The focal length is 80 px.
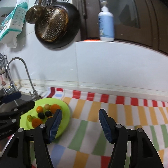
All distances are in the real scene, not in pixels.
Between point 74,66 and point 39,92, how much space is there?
27.6 centimetres

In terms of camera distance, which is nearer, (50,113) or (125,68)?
(50,113)

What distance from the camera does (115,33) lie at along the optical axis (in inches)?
11.37

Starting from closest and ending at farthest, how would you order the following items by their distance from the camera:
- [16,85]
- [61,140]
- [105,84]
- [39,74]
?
[61,140]
[105,84]
[39,74]
[16,85]

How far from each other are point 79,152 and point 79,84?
11.51 inches

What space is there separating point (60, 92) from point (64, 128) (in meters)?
0.218

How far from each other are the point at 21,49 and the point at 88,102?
523 mm

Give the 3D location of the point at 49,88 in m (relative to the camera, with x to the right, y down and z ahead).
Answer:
(-0.190, 0.025, 0.416)

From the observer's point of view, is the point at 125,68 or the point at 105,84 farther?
the point at 105,84

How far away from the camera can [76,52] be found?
0.312 m

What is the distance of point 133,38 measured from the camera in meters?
0.272

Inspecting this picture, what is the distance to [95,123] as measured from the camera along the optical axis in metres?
0.246

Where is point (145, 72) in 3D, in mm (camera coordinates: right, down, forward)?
(269, -57, 270)

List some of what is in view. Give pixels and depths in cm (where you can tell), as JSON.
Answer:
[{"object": "small yellowish fruit", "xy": [139, 127]}, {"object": "striped cloth", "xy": [118, 116], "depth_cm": 26.2}, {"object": "plate", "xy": [65, 116], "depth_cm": 25.6}]

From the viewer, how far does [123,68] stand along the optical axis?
29.4cm

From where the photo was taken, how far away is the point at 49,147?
16.3cm

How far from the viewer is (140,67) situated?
0.269 m

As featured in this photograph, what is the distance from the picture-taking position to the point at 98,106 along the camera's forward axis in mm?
319
